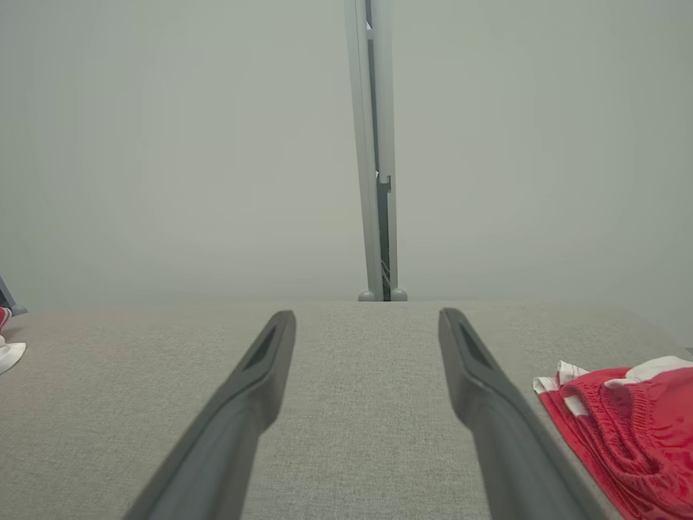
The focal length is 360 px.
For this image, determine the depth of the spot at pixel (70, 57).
68.8 cm
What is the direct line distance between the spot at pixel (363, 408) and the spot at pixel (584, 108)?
65.3 cm
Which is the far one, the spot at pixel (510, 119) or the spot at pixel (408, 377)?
the spot at pixel (510, 119)
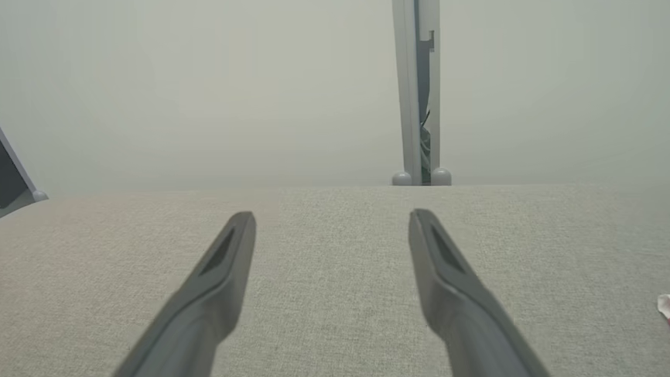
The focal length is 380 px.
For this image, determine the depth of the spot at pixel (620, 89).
60.8 cm
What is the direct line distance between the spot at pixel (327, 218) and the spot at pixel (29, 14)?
76.5 cm
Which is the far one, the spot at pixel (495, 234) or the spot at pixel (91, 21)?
the spot at pixel (91, 21)
